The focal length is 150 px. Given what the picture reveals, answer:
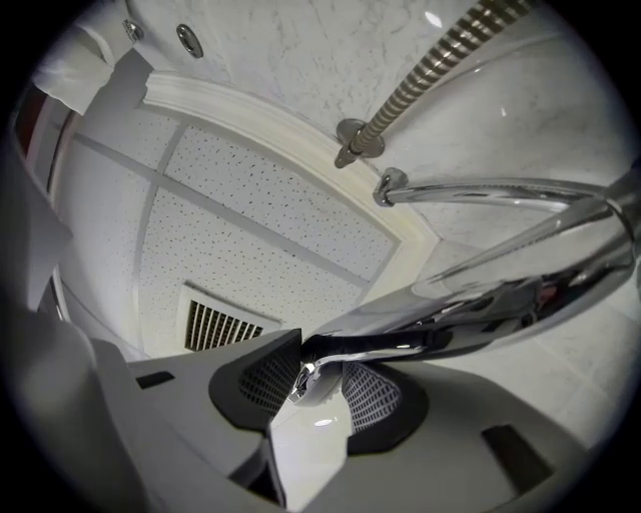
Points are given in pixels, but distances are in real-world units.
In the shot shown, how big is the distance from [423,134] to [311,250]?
27.5cm

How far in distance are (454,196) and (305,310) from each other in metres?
0.363

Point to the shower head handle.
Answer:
(431,326)

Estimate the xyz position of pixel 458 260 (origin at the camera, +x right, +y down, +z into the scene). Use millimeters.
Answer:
(298, 0, 270)

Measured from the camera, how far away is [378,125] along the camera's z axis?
0.098 m

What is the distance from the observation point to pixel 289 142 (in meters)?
0.227

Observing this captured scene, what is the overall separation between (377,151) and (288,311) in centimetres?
37.3

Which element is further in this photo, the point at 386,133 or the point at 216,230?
the point at 216,230

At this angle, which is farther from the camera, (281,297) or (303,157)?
(281,297)

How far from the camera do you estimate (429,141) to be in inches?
4.79

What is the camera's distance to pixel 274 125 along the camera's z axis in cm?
20.1

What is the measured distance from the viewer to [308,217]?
0.306m

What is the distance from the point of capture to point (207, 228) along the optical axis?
0.262 meters

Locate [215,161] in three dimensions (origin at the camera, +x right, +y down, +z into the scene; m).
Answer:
(-0.209, -0.192, 0.228)

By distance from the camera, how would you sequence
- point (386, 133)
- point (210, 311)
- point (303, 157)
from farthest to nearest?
1. point (210, 311)
2. point (303, 157)
3. point (386, 133)

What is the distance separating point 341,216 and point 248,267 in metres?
0.227

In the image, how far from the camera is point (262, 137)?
22.5 centimetres

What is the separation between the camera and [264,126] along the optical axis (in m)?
0.204
